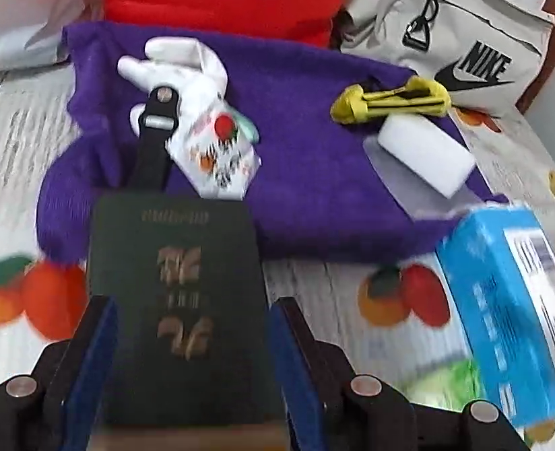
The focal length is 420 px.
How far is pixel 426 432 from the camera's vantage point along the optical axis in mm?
76

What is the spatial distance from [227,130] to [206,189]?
4.6cm

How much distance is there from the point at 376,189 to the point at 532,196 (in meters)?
0.262

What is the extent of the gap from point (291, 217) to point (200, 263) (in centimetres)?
8.1

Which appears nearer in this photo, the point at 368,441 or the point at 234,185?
the point at 368,441

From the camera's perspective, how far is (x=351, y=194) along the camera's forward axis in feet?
1.039

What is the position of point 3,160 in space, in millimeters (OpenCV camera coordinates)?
(-186, -44, 235)

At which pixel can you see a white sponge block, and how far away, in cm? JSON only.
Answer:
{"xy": [426, 153], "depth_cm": 32.0}

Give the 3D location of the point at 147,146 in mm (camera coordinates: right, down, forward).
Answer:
(-85, -52, 260)

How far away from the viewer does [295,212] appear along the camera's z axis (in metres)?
0.245

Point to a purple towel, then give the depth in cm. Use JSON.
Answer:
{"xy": [308, 166], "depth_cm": 31.9}

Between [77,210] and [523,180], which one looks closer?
[77,210]

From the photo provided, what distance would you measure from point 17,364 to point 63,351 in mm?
126

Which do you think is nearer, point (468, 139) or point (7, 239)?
point (7, 239)

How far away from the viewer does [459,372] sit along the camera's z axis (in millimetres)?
236

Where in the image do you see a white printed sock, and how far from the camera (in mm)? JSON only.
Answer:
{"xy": [207, 132], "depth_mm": 259}

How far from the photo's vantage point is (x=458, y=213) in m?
0.302

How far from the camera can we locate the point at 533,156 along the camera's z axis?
51.0 centimetres

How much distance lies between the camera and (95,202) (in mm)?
176

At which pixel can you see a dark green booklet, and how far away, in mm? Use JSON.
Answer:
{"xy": [180, 274], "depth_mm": 168}

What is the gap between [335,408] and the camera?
3.05 inches
